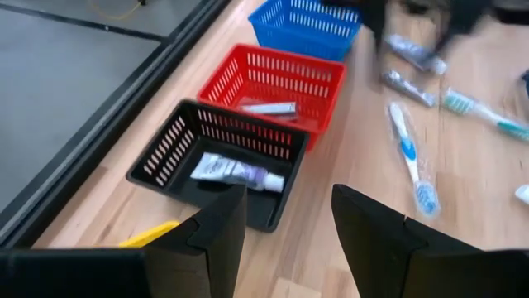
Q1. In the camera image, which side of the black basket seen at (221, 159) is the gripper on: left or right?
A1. right

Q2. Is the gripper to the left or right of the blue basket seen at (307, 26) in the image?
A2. left

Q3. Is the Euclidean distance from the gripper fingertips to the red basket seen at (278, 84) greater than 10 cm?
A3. yep

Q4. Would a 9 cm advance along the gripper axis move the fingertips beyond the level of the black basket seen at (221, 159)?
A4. nope

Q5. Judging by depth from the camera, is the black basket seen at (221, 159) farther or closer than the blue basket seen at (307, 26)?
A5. closer

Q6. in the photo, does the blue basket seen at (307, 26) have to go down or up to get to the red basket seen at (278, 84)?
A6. down

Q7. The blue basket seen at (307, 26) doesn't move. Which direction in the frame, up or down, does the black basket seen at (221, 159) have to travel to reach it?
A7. up

